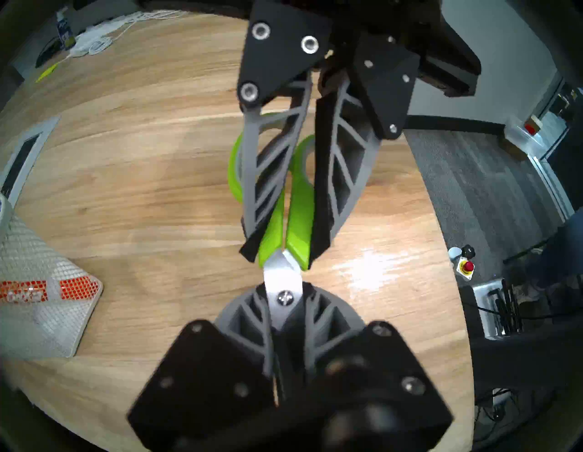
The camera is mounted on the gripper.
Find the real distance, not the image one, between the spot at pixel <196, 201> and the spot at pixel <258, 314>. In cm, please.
Around 14cm.
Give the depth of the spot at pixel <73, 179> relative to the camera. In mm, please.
The spot at pixel <73, 179> sits about 209mm away.
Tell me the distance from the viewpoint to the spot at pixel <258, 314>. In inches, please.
I'd estimate 4in.
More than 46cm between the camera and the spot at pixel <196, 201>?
no
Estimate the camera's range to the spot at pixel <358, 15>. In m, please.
Looks like 0.06m.
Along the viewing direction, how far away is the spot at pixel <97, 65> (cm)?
It's about 36cm away.
